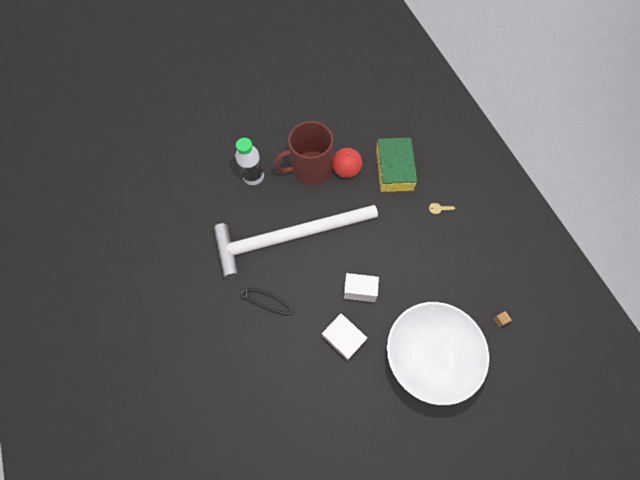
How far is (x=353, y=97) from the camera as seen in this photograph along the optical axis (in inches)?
40.19

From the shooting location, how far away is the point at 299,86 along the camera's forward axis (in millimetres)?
1037

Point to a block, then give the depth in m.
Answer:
(361,287), 0.791 m

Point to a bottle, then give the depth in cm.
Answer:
(249, 162), 85.6 cm

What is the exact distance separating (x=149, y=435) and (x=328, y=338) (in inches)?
13.74

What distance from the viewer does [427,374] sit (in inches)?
30.19

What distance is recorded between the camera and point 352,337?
77.2 centimetres

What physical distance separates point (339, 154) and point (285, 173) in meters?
0.129

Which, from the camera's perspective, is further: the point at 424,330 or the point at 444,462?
the point at 424,330

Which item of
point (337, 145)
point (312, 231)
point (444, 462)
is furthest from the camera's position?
point (337, 145)

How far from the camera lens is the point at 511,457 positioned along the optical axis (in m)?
0.716

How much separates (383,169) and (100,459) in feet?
2.434

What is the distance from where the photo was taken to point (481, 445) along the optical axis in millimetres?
724

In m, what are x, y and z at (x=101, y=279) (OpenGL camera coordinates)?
(-0.434, -0.078, -0.853)

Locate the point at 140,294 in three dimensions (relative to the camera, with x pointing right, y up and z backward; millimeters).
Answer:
(-351, -106, -839)

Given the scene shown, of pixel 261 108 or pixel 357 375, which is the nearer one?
pixel 357 375

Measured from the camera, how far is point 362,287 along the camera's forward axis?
2.594 ft

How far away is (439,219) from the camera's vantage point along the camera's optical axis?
891 millimetres

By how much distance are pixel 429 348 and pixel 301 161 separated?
43.1 centimetres
